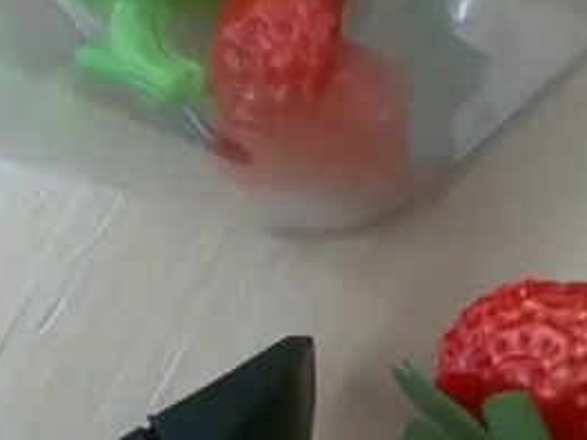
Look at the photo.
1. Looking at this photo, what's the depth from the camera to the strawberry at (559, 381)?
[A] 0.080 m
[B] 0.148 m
A
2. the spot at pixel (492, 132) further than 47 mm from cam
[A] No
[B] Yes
B
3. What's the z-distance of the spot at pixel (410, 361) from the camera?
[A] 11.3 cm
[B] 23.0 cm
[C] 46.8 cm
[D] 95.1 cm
A
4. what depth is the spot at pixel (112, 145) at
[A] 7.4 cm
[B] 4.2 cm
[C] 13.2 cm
C
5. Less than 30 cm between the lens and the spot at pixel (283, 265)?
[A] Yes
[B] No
A
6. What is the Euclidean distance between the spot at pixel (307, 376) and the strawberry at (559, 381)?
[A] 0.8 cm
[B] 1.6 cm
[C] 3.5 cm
C
